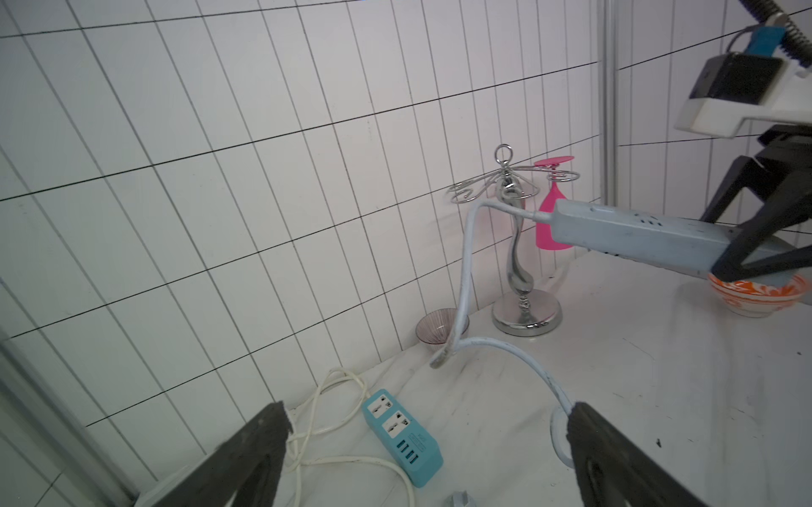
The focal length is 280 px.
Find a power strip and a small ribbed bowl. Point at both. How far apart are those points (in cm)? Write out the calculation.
Power strip: at (404, 437), depth ≈ 40.0 cm
Small ribbed bowl: at (435, 324), depth ≈ 61.7 cm
Offset in the image plane ≈ 11.4 cm
Depth offset = 61.7 − 40.0 = 21.7 cm
Distance = √(offset in the image plane² + depth offset²) = √(11.4² + 21.7²) = 24.5 cm
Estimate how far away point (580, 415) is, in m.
0.087
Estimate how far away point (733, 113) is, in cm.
18.2
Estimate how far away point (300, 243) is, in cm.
51.2
